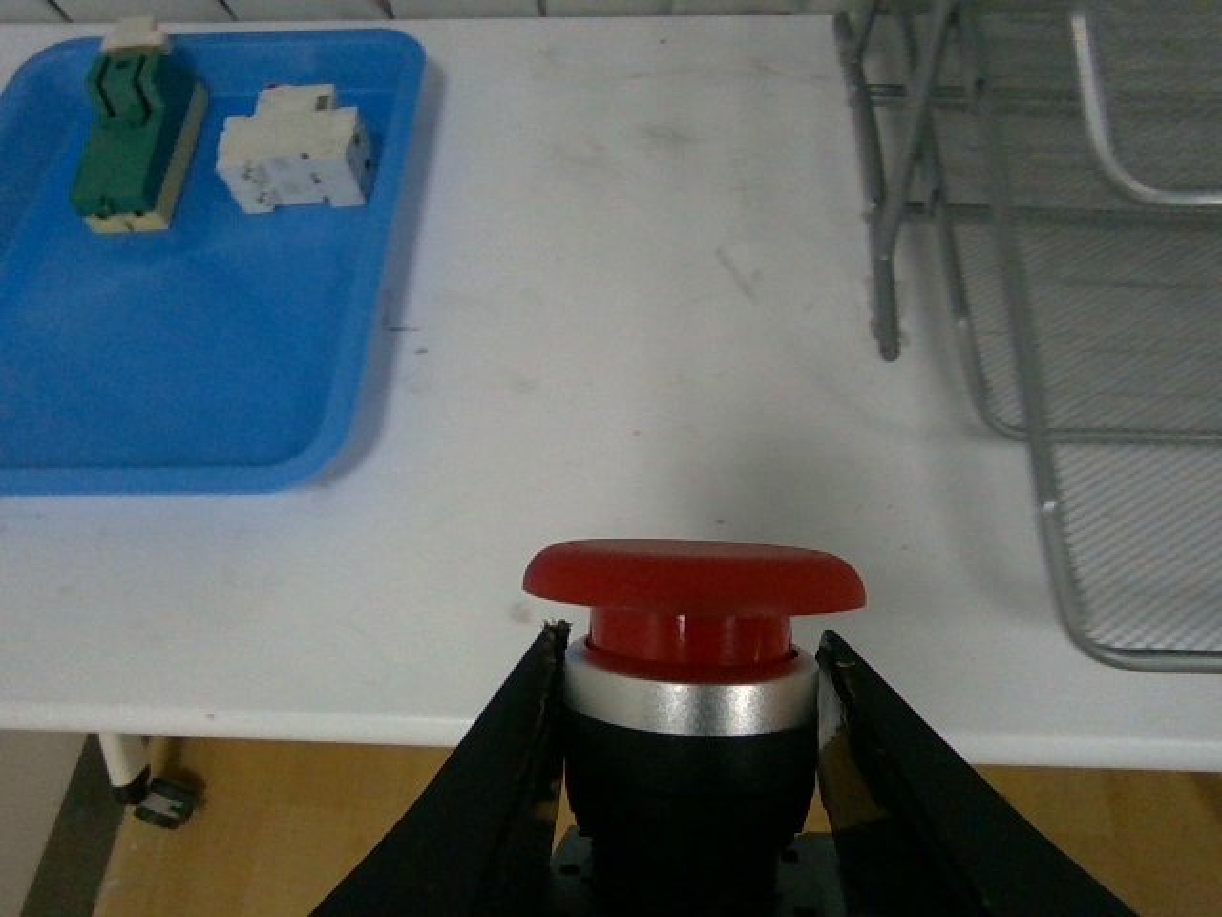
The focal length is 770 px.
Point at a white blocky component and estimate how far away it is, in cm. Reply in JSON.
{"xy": [294, 151], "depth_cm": 43.9}
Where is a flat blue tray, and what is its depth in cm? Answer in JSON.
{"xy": [210, 365], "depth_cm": 42.2}
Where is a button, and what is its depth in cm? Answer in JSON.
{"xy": [694, 621], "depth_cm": 8.2}
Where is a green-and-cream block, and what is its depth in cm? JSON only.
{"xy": [132, 140], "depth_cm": 46.5}
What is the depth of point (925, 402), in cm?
37.9
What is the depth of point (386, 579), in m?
0.354
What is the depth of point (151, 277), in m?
0.452
